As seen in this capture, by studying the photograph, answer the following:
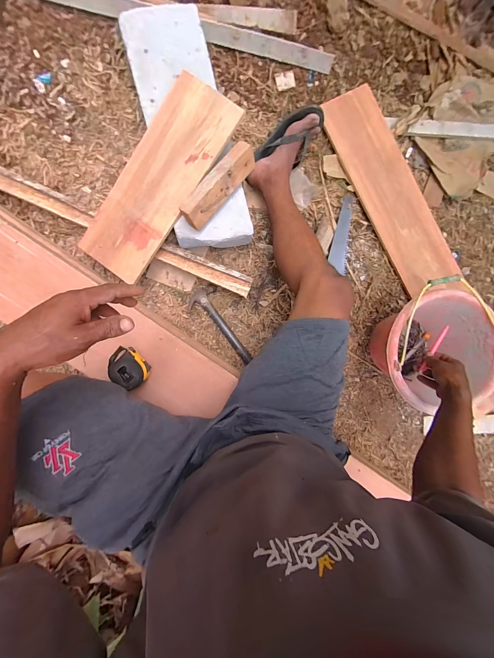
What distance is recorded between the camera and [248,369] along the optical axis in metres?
0.581

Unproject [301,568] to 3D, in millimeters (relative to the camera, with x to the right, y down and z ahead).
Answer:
(43, 190, 204)

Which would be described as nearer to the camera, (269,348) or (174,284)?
(269,348)

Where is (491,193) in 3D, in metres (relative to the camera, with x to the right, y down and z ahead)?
(0.912, -0.505, 0.962)

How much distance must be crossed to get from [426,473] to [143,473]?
1.579ft

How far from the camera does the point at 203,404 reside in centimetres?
61.8

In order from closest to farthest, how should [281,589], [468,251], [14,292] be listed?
[281,589]
[14,292]
[468,251]

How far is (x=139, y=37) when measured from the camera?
66.6 cm

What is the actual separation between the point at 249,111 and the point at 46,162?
625 mm

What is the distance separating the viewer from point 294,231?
636 mm

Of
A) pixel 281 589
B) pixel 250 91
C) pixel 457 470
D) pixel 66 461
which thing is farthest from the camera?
pixel 250 91

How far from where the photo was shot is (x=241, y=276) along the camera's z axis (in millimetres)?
721

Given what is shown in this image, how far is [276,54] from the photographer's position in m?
0.818

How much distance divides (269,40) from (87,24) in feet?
1.769

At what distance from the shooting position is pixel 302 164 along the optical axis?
834 millimetres

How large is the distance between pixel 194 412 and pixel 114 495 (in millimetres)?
265

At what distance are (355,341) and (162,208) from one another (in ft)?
2.207

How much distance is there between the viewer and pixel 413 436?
0.832m

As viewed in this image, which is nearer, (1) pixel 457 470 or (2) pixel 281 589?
(2) pixel 281 589

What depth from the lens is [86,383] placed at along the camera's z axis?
15.62 inches

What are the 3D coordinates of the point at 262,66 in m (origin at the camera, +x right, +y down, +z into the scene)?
(0.049, -0.841, 0.825)

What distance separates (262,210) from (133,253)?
403mm
